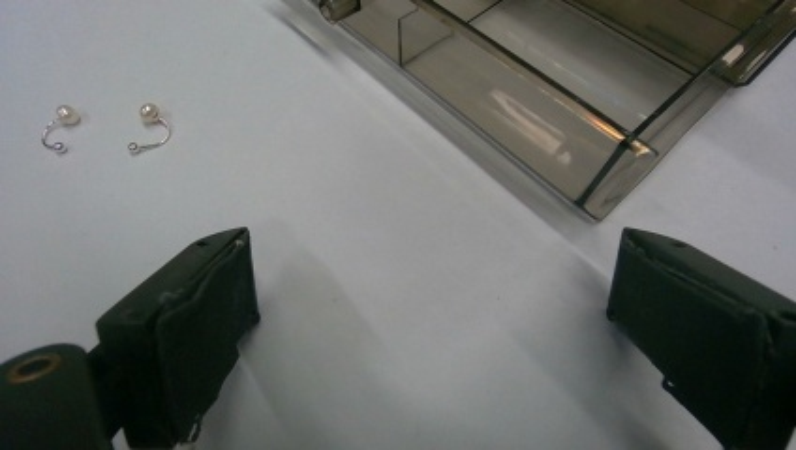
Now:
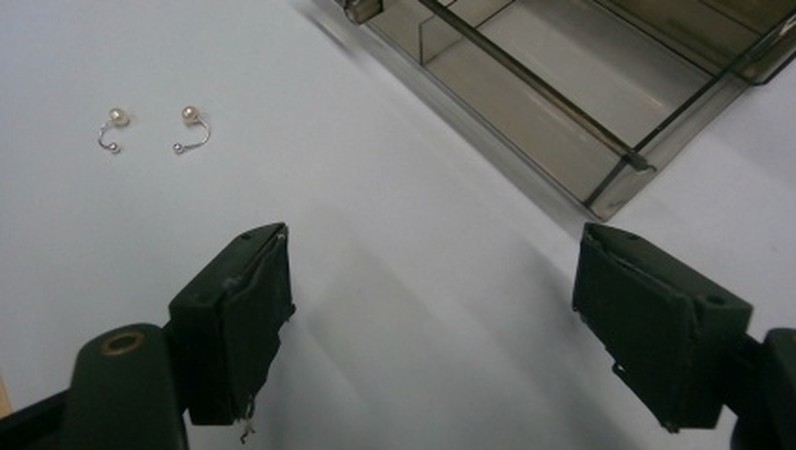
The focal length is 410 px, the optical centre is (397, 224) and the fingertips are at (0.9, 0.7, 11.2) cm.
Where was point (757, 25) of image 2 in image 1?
[736, 24]
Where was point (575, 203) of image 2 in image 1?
[566, 203]
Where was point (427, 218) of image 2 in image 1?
[409, 220]
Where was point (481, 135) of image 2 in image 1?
[465, 135]
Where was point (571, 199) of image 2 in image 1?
[562, 199]
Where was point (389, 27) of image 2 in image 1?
[366, 29]
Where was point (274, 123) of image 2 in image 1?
[242, 123]
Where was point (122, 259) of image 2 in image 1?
[59, 270]
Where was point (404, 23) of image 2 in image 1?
[382, 25]
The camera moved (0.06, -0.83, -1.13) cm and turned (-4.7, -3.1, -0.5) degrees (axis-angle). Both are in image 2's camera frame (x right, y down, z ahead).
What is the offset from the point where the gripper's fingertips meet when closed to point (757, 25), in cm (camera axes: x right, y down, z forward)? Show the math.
Same point in image 1: (736, 24)
Lens distortion: small
Corrected for the turn = (736, 24) rotated by (4.7, 3.1, 0.5) degrees = (795, -28)
Disparity in y = -28 - 25 = -53 px
Pixels from centre = -28 - 224 = -252 px
Depth = (focal length × move down - pixels from centre × move ahead) / disparity = (410 × (-0.83) - (-252) × (-1.13)) / (-53) = (-340.3 - 284.76) / (-53) = -625.06 / (-53) = 11.8 cm
Right of the camera ≈ 10.5 cm
Down from the camera ≈ -5.8 cm
Offset = (right, down, depth) - fingertips = (10.5, -5.8, 11.8) - (0.9, 0.7, 11.2) = (9.6, -6.5, 0.6) cm
Between the fingers? no
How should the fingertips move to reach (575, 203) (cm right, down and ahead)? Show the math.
Same point in image 1: (566, 203)
Lens distortion: small
Corrected for the turn = (566, 203) rotated by (4.7, 3.1, 0.5) degrees = (594, 170)
Disparity in y = 170 - 203 = -33 px
Pixels from centre = 170 - 224 = -54 px
Depth = (focal length × move down - pixels from centre × move ahead) / disparity = (410 × (-0.83) - (-54) × (-1.13)) / (-33) = (-340.3 - 61.02) / (-33) = -401.32 / (-33) = 12.2 cm
Right of the camera = (x - centre x) × depth / focal length = (575 - 397) × 12.2 / 410 = 5.3 cm
Down from the camera = (y - centre y) × depth / focal length = (203 - 224) × 12.2 / 410 = -0.6 cm
Offset = (right, down, depth) - fingertips = (5.3, -0.6, 12.2) - (0.9, 0.7, 11.2) = (4.4, -1.3, 1.0) cm
Between the fingers? maybe
